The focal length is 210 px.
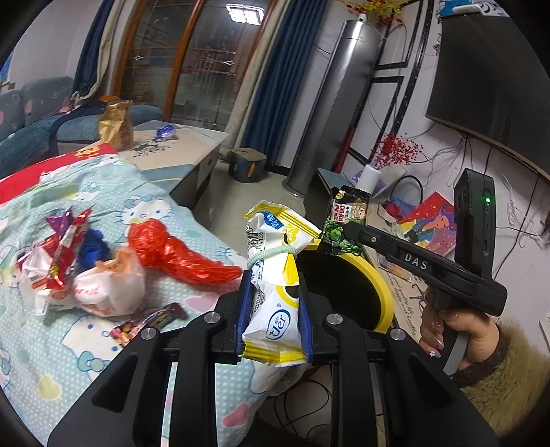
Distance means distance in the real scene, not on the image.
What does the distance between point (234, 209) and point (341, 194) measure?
4.239 feet

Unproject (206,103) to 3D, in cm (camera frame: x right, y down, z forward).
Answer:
(-76.6, -138.8, 201.9)

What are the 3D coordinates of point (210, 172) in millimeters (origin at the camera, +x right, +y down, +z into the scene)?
(-475, -404, 1508)

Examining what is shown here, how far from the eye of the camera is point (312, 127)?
166.5 centimetres

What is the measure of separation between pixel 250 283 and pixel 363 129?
1.91m

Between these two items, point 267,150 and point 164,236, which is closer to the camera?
point 164,236

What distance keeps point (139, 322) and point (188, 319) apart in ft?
0.17

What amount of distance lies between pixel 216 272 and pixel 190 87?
8.186ft

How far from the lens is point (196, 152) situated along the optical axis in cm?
99.9

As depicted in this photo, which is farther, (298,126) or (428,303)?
(298,126)

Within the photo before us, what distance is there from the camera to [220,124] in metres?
2.16

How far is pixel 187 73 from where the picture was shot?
1777 millimetres

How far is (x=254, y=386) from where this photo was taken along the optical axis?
6.15 inches

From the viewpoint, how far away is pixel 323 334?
0.234 ft

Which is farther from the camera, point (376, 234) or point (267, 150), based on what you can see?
point (267, 150)

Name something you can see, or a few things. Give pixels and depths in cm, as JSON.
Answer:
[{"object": "yellow bin", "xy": [378, 292], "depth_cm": 41.5}]

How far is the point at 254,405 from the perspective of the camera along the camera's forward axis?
0.476 ft

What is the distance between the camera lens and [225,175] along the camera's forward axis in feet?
6.13
